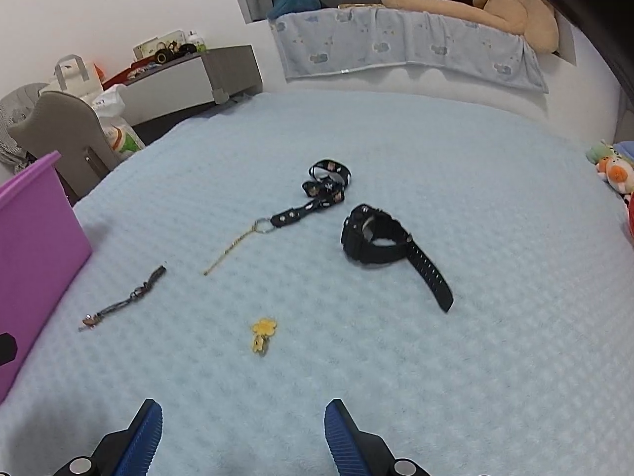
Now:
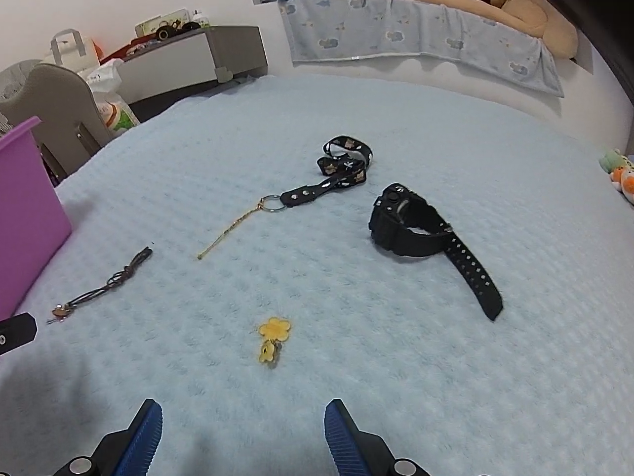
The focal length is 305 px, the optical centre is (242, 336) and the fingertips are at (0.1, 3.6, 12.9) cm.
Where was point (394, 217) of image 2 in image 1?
[359, 233]
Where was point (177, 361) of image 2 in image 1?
[190, 354]
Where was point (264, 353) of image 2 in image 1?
[256, 345]
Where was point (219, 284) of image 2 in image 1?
[221, 295]
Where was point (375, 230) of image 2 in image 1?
[345, 244]
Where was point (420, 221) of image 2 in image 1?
[388, 233]
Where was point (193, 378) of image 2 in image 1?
[203, 367]
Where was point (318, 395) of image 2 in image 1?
[296, 374]
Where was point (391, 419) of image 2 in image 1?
[352, 392]
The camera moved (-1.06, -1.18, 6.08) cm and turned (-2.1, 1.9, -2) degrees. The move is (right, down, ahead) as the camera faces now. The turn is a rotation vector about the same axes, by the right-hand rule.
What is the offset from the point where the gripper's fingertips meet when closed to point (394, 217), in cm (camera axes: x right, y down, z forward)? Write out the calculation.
Match in image 1: (359, 233)
Lens distortion: too large to triangulate
Depth by eye ≈ 19.4 cm
Right of the camera ≈ 11.4 cm
Down from the camera ≈ -8.9 cm
Offset = (right, down, depth) − fingertips = (11.4, -8.9, 19.4) − (0.1, 3.6, 12.9) = (11.3, -12.5, 6.5) cm
Would closing now pinch that exact spot? no
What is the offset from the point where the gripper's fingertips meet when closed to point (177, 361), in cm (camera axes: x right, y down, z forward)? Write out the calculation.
Match in image 1: (190, 354)
Lens distortion: small
Without the rotation = (190, 354) rotated by (2.1, -1.9, 2) degrees = (179, 341)
Parallax in y = 341 − 361 = -20 px
Pixels from centre = 341 − 336 = 5 px
Depth = (focal length × move down − pixels from centre × move ahead) / parallax = (305 × (-1.18) − 5 × 6.08) / (-20) = (-359.9 − 30.4) / (-20) = -390.3 / (-20) = 19.5 cm
Right of the camera = (x − centre x) × depth / focal length = (177 − 242) × 19.5 / 305 = -4.2 cm
Down from the camera = (y − centre y) × depth / focal length = (361 − 336) × 19.5 / 305 = 1.6 cm
Offset = (right, down, depth) − fingertips = (-4.2, 1.6, 19.5) − (0.1, 3.6, 12.9) = (-4.3, -2.0, 6.6) cm
Would closing now pinch that exact spot? no
